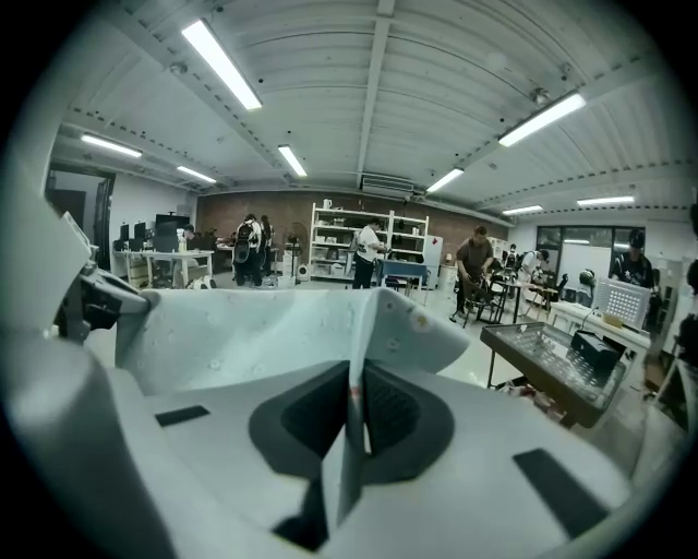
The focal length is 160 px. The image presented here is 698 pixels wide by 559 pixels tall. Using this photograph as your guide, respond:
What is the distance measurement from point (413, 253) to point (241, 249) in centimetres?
417.2

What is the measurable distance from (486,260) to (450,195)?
324.8cm

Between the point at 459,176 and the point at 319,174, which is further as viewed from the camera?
the point at 319,174

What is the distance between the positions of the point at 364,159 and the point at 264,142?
82.59 inches

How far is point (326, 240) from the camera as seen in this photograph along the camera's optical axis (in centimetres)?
419.1

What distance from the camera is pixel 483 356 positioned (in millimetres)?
1433

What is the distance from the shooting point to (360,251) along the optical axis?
110.90 inches

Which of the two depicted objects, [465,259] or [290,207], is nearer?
[465,259]

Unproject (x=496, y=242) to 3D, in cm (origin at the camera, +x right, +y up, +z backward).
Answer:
(476.3, 124.5, -453.1)

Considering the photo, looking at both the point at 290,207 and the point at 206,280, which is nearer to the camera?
the point at 206,280

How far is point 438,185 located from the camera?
3.032 metres

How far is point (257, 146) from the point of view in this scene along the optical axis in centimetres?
240.5

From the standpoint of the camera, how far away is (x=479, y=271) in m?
2.311

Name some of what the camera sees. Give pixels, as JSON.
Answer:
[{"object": "tablecloth", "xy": [251, 328]}]

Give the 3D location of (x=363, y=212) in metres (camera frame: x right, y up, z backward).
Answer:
(0.200, 1.771, -4.160)

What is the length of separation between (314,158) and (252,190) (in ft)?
8.313

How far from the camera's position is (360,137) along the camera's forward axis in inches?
91.43

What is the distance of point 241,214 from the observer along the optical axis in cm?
442.4
